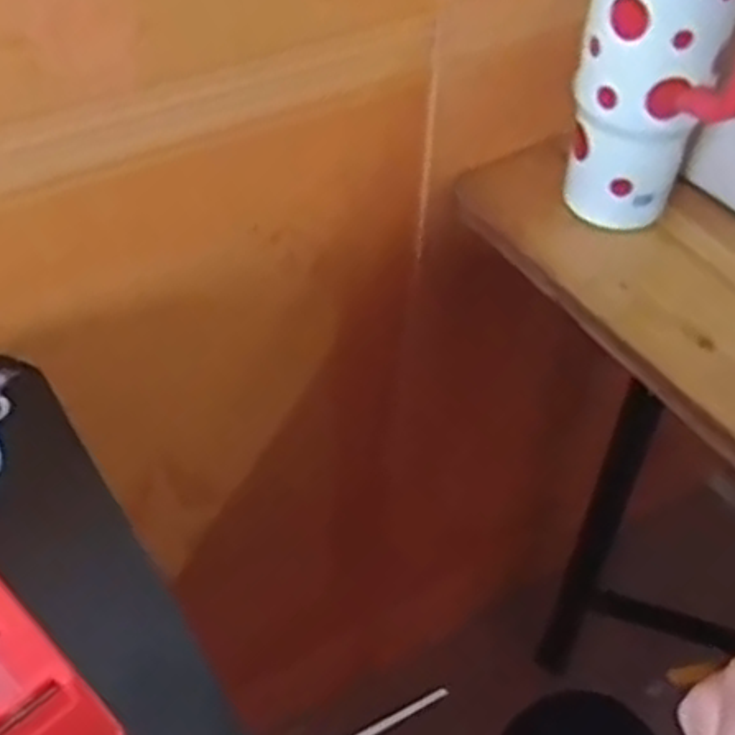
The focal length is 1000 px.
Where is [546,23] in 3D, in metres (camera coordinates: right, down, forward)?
(0.127, -0.240, 0.725)

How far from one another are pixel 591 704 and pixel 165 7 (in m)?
0.543

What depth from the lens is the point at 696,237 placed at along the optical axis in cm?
69.5

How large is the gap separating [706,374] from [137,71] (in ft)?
1.211

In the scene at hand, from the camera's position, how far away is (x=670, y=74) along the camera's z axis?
605 mm

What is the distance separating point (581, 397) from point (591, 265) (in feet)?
1.002

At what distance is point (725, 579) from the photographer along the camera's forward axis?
3.423 feet

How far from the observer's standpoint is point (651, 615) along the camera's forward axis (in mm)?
1146

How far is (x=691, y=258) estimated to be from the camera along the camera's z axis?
68.4 cm

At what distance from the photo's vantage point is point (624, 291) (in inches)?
25.95

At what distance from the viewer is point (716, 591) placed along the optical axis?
106.8 centimetres

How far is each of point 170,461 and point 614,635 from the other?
711mm

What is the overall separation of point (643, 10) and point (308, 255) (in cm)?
26.7

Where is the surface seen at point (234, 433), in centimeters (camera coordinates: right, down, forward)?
(-10.4, 5.3, 78.9)

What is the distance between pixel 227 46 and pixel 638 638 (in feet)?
3.032

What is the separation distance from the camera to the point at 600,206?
691 mm

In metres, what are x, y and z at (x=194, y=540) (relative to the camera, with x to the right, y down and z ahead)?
(-0.141, 0.143, 0.816)

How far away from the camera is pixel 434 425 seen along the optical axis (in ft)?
3.268
